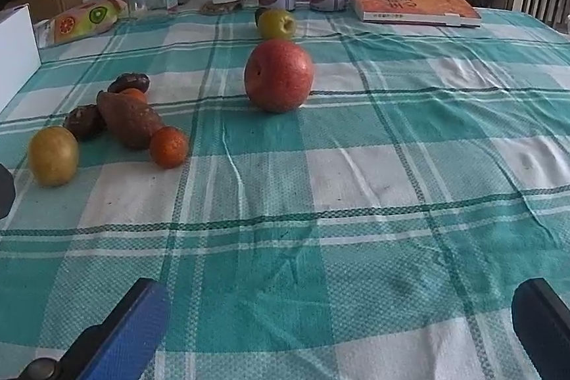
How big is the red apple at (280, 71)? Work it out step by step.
Actual size: about 6.5 cm
Edges: (266, 111), (291, 42)
Size in the image = sqrt((291 - 266)^2 + (111 - 42)^2) = 73 px
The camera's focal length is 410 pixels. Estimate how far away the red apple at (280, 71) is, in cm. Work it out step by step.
Depth = focal length * actual size / size in the image = 410 * 6.5 / 73 = 36.5 cm
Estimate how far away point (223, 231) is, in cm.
25.8
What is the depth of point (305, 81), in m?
0.355
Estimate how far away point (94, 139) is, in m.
0.333
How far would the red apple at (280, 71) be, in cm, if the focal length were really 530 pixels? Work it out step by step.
Depth = focal length * actual size / size in the image = 530 * 6.5 / 73 = 47.2 cm
